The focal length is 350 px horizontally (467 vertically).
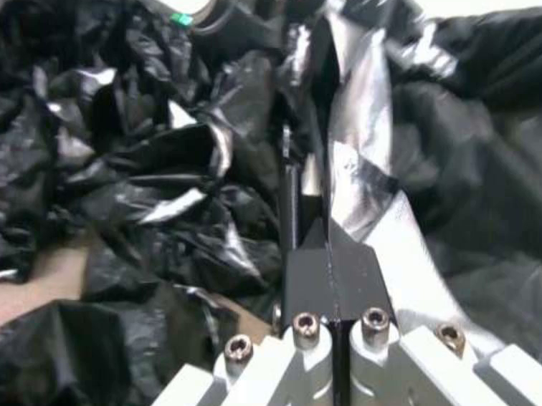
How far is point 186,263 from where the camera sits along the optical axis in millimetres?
607

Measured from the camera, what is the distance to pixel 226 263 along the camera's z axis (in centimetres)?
61.4

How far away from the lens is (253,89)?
28.87 inches

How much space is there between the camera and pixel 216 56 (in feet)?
2.55

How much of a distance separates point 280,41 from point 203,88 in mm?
187

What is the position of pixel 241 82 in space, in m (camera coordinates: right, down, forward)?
(-0.061, -0.188, 0.739)

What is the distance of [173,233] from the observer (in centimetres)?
61.5

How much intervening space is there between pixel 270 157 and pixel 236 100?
0.11 metres

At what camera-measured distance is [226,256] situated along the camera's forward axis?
61.8cm

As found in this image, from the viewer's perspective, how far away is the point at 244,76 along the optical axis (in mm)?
746

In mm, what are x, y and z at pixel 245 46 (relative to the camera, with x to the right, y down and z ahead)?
(-55, -259, 781)

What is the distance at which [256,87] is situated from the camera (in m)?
0.73

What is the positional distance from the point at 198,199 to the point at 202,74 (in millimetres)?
251

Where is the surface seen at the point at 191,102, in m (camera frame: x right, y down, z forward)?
(-0.164, -0.156, 0.742)

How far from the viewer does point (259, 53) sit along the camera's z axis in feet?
2.51

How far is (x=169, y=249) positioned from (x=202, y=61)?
328 millimetres
